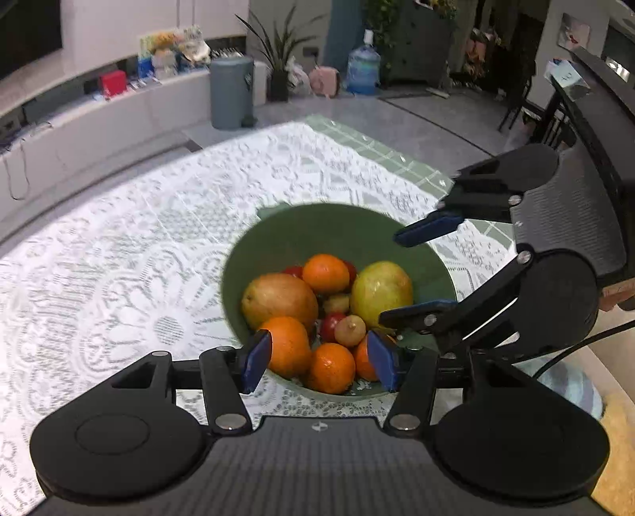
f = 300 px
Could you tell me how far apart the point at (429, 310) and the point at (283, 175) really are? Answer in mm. 369
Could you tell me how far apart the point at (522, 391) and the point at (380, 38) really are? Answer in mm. 2813
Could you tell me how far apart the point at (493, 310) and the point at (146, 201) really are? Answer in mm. 462
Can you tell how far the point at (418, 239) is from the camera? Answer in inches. 8.8
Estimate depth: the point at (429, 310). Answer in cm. 17.0
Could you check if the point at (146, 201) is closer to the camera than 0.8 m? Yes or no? Yes
